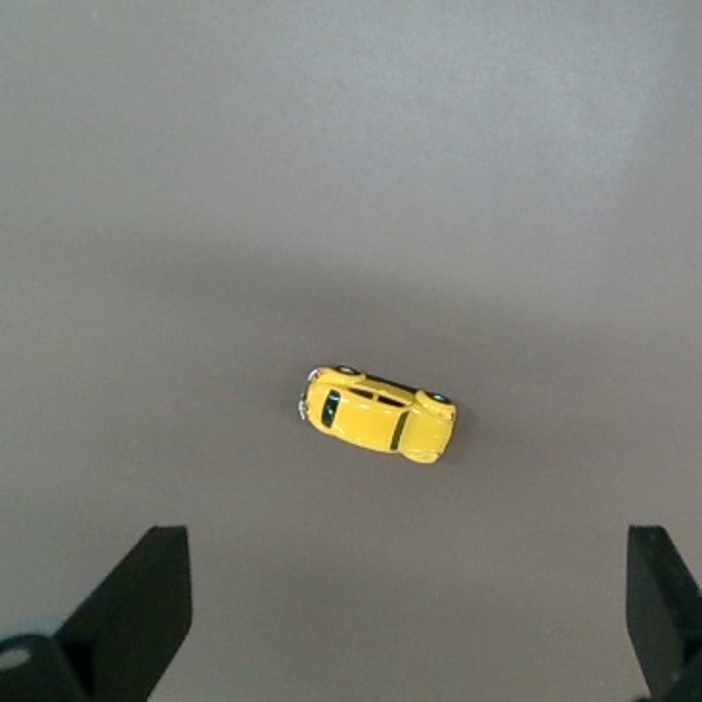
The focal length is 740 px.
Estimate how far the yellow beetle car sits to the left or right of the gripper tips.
My estimate is 3.9 cm to the left.
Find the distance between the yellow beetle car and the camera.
Around 50.5 cm.
